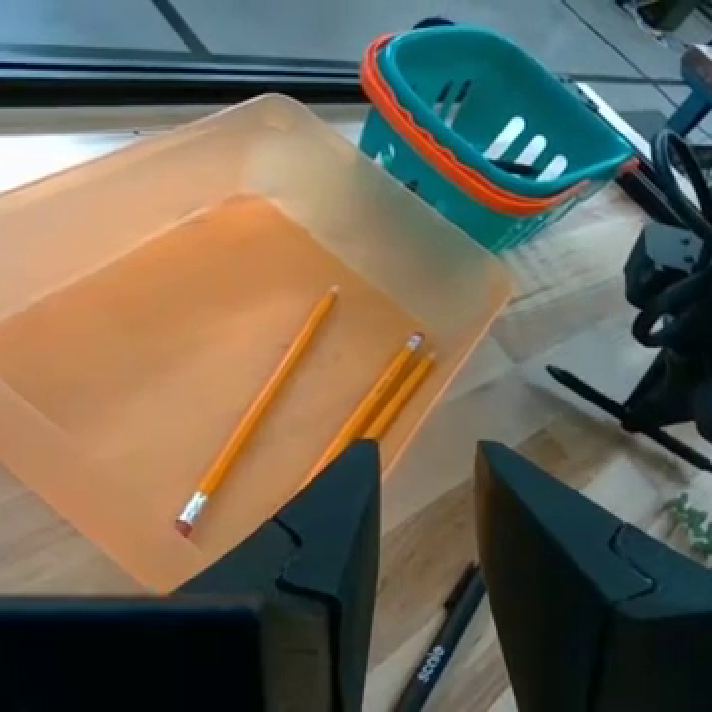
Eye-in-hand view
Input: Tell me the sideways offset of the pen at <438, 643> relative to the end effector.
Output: right by 16 millimetres
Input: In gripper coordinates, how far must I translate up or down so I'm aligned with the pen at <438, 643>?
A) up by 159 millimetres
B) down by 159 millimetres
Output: B
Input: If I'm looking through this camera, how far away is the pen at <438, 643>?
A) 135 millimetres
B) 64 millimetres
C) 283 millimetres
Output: C
